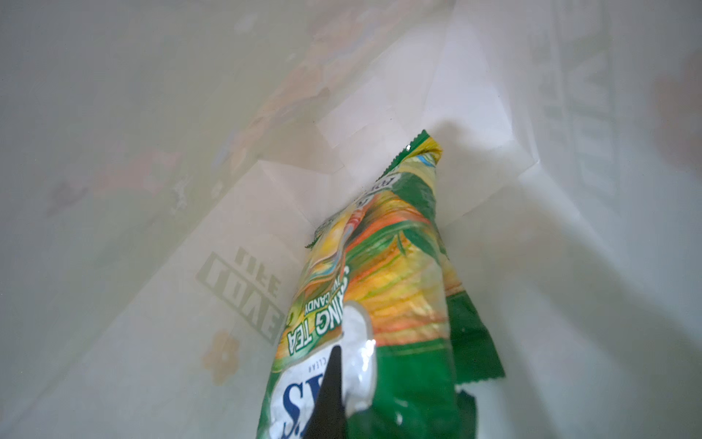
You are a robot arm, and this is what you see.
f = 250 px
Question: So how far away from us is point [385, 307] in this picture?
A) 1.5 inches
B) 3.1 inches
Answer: B) 3.1 inches

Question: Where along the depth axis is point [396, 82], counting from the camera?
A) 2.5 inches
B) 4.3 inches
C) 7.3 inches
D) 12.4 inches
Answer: C) 7.3 inches

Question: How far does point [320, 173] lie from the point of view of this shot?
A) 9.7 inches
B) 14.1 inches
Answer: A) 9.7 inches

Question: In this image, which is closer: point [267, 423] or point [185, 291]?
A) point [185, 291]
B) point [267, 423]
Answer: B) point [267, 423]

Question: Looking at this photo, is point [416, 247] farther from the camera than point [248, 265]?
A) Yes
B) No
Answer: B) No

